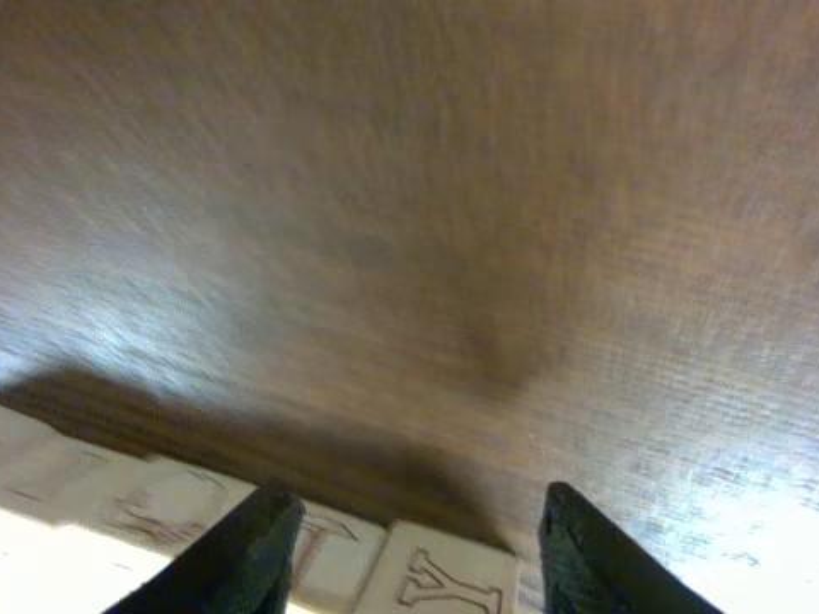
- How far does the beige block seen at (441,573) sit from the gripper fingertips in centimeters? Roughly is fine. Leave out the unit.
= 3
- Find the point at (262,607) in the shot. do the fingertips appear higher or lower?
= higher
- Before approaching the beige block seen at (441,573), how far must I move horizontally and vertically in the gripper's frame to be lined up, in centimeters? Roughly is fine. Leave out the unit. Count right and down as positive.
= (1, 3)
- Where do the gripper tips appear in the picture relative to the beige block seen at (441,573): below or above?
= above
